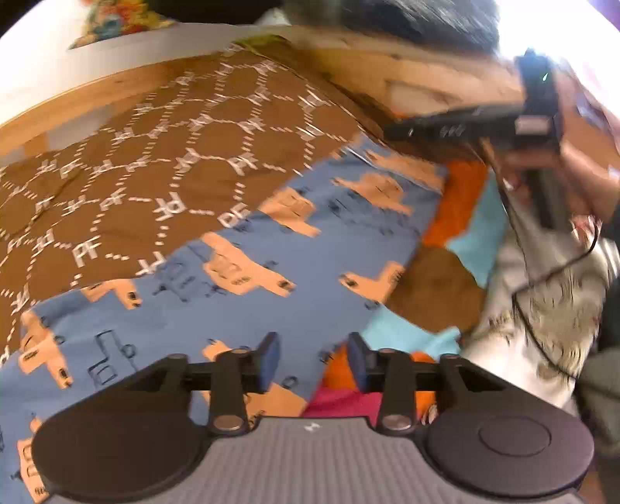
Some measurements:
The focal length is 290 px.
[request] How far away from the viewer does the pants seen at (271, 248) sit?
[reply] Roughly 26.0 cm.
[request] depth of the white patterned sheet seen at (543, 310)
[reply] Roughly 21.5 cm.
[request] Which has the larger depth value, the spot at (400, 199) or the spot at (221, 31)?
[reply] The spot at (221, 31).
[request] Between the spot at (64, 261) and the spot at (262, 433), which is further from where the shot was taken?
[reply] The spot at (64, 261).
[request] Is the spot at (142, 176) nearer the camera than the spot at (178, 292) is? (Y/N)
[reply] N.
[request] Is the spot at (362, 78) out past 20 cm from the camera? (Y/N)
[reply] Y.
